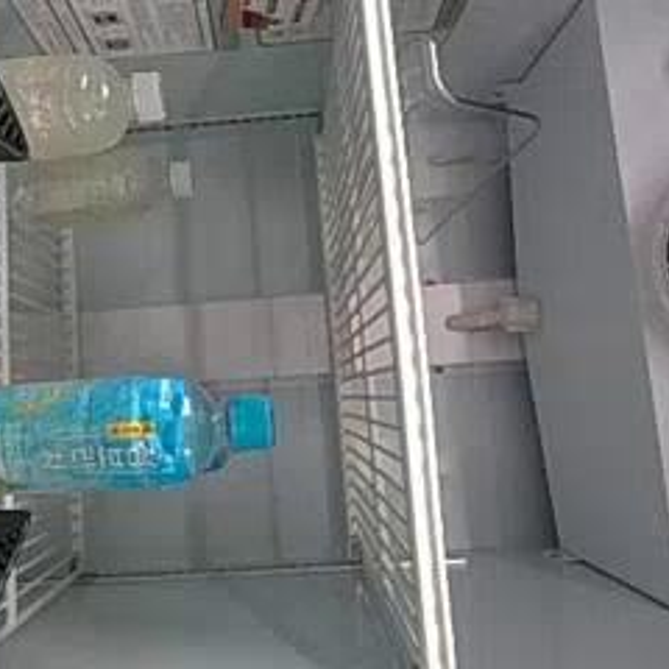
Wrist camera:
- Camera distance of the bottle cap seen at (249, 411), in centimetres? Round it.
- 33 cm.
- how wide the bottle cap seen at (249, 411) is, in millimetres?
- It's about 24 mm across.
